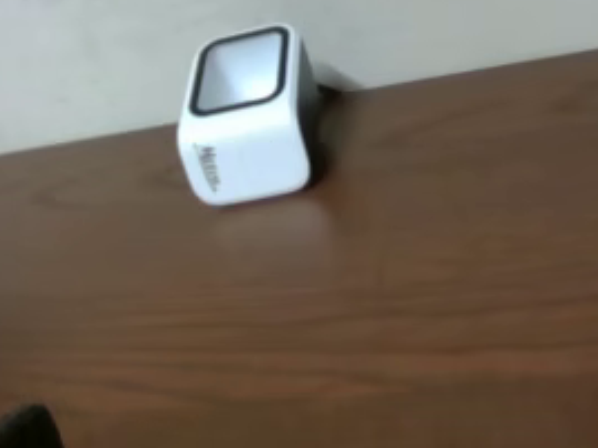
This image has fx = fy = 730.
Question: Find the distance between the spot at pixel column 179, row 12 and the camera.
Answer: 61.4 cm or so.

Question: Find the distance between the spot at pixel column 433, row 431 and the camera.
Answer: 30.3 cm or so.

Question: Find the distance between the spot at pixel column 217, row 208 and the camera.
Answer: 52.5 cm or so.

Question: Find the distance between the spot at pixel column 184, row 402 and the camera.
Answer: 37.1 cm or so.

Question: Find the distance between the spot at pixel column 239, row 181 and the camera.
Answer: 49.9 cm or so.

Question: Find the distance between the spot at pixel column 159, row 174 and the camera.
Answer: 60.2 cm or so.

